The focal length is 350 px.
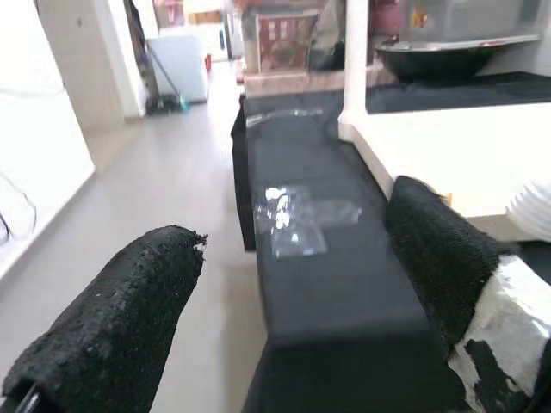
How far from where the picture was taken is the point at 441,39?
94.7 cm

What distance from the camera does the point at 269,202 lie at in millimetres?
451

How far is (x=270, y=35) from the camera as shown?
1236 mm

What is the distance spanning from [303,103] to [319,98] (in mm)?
61

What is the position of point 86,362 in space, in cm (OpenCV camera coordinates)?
(-3.1, 2.5, 5.6)

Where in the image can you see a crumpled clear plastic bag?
(297,219)

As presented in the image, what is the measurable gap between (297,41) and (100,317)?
52.91 inches

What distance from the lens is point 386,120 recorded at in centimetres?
60.6

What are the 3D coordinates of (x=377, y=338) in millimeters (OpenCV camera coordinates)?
(74, 98, 262)

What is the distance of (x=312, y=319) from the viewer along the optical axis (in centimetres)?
28.1

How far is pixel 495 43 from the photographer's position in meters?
0.902

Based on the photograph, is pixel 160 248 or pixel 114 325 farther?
pixel 160 248

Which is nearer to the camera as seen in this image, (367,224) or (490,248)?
(490,248)

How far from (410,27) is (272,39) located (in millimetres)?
463

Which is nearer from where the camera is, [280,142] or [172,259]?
[172,259]

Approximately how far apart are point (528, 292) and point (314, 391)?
0.243m

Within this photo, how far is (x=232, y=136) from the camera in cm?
103.0

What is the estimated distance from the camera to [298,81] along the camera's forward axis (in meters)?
1.292
